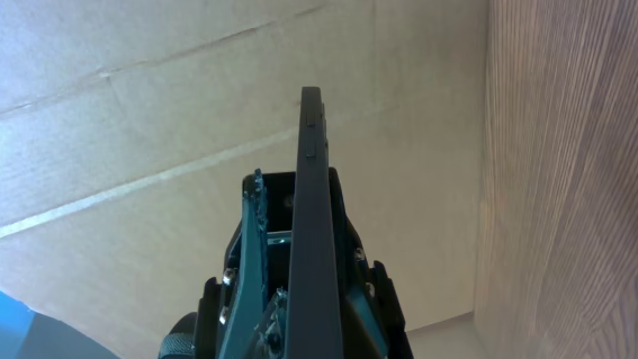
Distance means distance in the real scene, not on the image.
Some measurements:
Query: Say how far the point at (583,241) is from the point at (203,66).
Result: 44.6 centimetres
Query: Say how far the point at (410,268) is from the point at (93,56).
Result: 62.2 centimetres
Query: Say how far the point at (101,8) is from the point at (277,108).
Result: 19.8 centimetres
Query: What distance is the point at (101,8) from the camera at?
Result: 34.0 centimetres
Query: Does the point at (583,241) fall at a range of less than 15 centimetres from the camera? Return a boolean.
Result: false
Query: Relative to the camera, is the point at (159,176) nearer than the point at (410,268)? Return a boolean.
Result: true
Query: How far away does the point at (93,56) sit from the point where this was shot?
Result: 36.7 centimetres
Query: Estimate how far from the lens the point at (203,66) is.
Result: 39.4 centimetres
